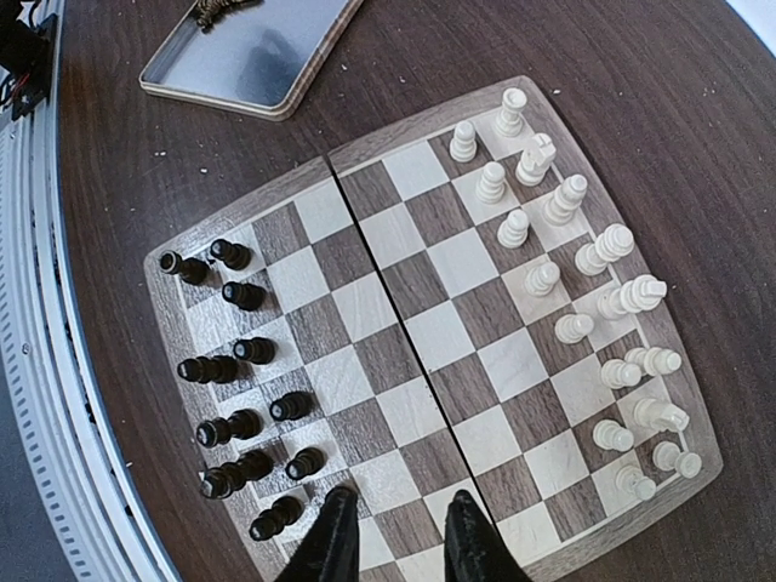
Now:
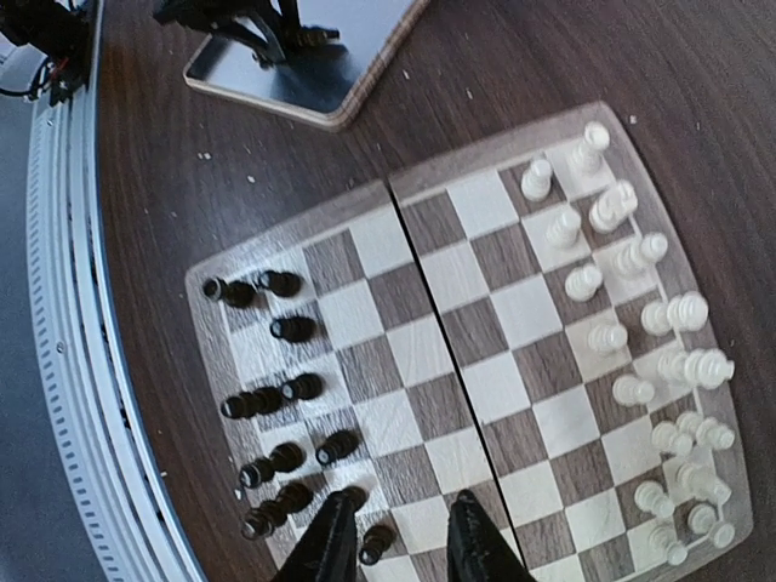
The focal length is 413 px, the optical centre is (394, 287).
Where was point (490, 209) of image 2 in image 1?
[422, 173]
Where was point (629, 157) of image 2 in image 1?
[552, 120]
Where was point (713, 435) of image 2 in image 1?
[660, 361]
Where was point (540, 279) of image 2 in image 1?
[473, 232]
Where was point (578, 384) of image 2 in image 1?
[520, 327]
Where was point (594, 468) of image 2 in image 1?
[548, 409]
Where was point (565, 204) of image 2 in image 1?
[492, 162]
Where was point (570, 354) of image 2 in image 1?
[509, 299]
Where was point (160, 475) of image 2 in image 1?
[126, 466]
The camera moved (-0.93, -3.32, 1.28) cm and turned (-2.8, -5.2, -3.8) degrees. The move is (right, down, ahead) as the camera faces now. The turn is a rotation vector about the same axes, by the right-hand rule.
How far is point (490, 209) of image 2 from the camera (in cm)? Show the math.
In image 1: (422, 173)
Lens distortion: small
With the camera's turn undone = (422, 173) rotated by (2.8, 5.2, 3.8) degrees = (469, 153)
Shift in y = 153 - 209 = -56 px
Pixels from centre = 153 - 287 = -134 px
Depth = (focal length × move down - pixels from centre × move ahead) / shift = (413 × (-3.32) - (-134) × 1.28) / (-56) = (-1371.16 - (-171.52)) / (-56) = -1199.64 / (-56) = 21.4 cm
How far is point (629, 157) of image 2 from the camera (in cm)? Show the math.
In image 1: (552, 120)
Lens distortion: too large to triangulate
Estimated depth ≈ 20.3 cm
